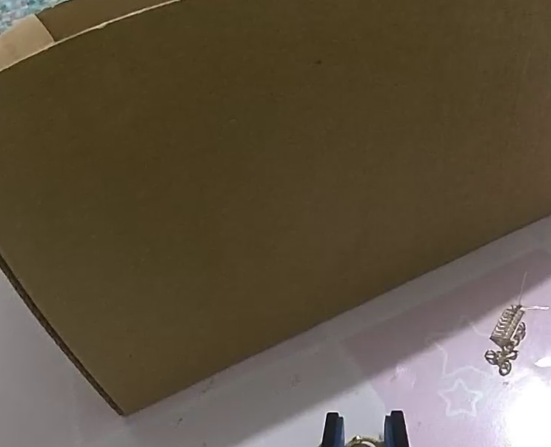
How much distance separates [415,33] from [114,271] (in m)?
0.092

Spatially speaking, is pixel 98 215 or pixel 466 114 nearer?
pixel 98 215

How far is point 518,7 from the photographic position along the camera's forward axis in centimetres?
10.4

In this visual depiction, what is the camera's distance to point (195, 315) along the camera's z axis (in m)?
0.127

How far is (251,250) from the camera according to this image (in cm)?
12.1

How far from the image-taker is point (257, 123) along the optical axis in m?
0.101

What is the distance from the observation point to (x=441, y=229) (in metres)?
0.150

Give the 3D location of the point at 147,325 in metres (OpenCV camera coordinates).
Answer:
(-0.036, 0.027, 0.121)

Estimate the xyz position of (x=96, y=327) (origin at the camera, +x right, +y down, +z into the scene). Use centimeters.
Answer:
(-4.9, 2.5, 11.4)

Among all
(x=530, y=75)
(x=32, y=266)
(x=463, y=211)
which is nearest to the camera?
(x=32, y=266)

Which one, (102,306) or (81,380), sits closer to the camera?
(102,306)

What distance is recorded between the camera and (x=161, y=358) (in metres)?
0.130

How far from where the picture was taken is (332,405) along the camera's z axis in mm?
128

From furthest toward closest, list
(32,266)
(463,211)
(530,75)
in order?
(463,211) > (530,75) > (32,266)

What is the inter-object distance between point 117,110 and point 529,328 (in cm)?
14.1

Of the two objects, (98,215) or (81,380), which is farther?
(81,380)

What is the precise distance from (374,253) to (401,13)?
0.249 feet

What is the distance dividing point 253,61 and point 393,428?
0.092m

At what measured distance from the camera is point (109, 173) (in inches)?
3.68

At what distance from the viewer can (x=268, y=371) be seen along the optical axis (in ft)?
0.467

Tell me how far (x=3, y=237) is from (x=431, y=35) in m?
0.109

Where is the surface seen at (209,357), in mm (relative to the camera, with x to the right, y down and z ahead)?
(-21, 41, 139)

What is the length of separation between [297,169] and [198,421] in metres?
0.082
